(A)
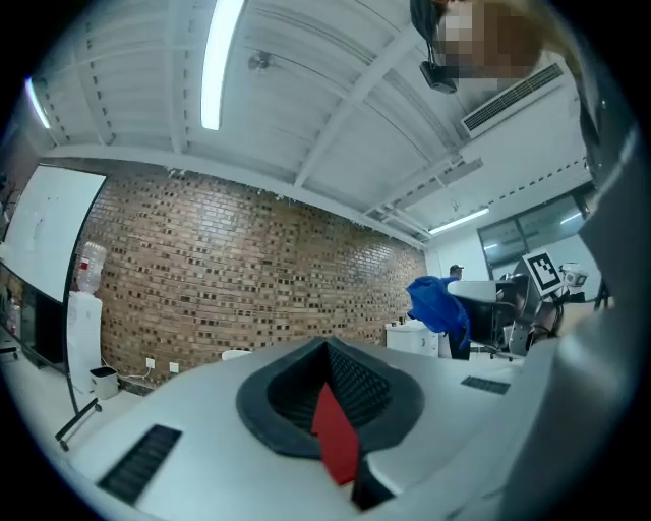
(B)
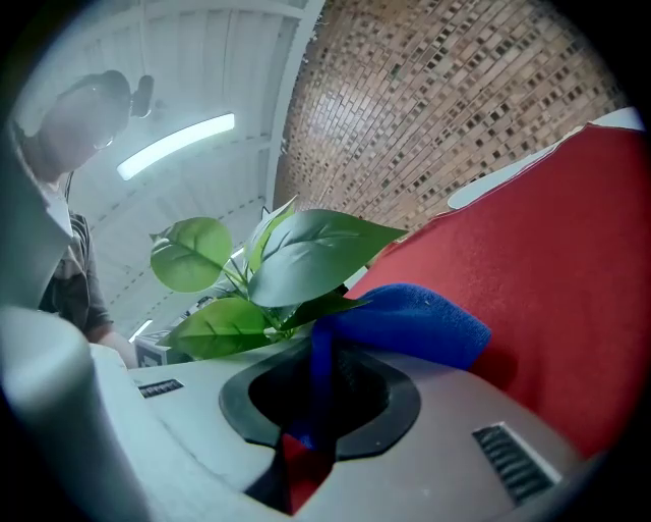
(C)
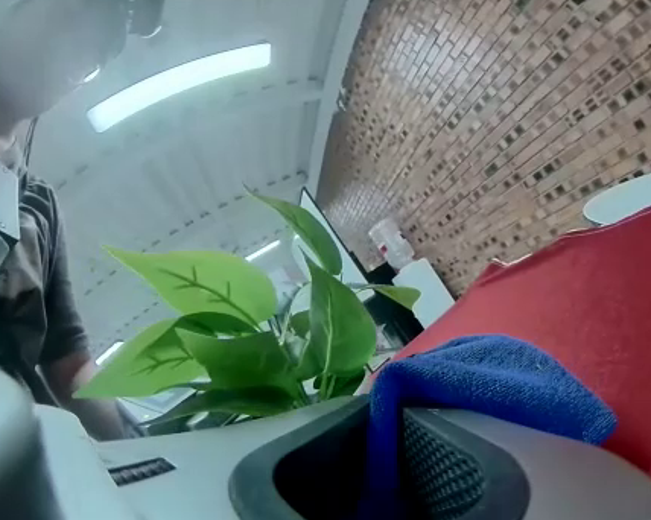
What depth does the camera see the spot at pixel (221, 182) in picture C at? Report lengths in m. 3.00 metres.
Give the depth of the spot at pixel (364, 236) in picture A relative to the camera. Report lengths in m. 2.72 metres.
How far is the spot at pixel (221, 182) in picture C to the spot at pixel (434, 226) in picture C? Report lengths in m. 2.68 metres.
